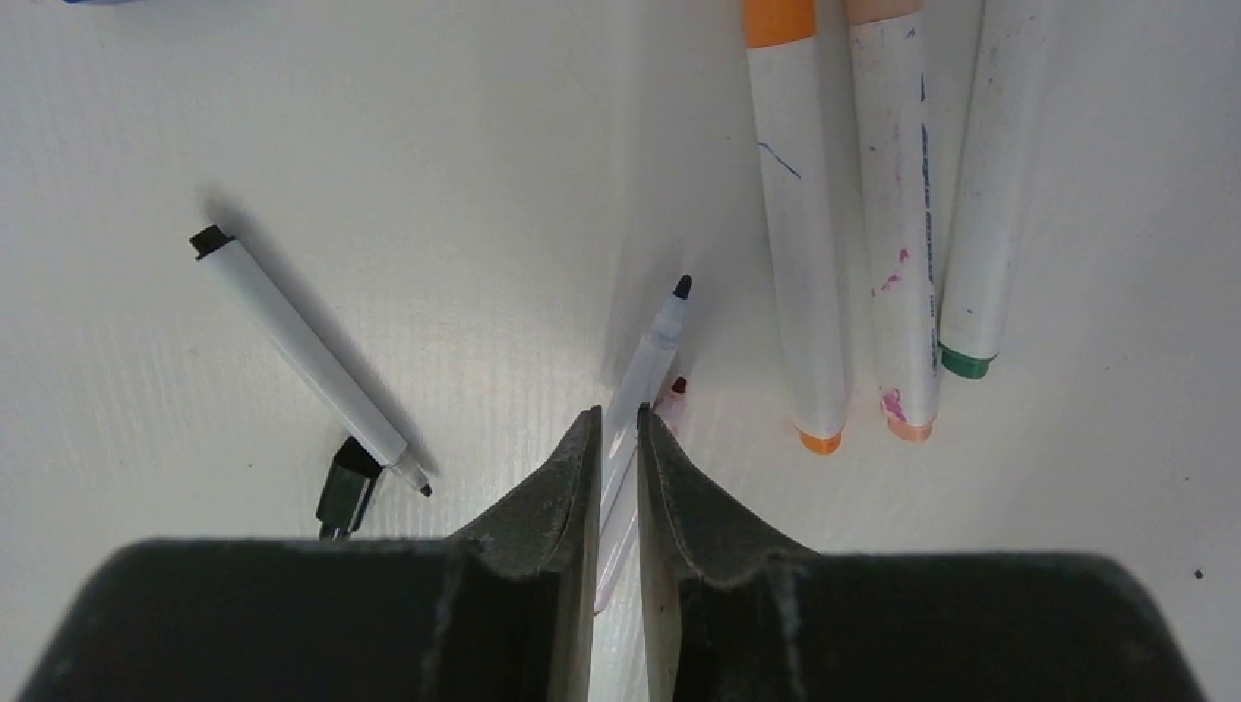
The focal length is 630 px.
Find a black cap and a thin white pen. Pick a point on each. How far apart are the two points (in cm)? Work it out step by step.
Black cap: at (354, 471), depth ~ 16.7 cm
Thin white pen: at (644, 376), depth ~ 15.5 cm
Difference across the image ~ 8.1 cm
Depth difference = 16.7 - 15.5 = 1.2 cm
Distance = sqrt(difference across the image**2 + depth difference**2) = sqrt(8.1**2 + 1.2**2) = 8.2 cm
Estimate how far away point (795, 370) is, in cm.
14.7
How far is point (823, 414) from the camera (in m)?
0.15
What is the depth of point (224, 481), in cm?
18.7
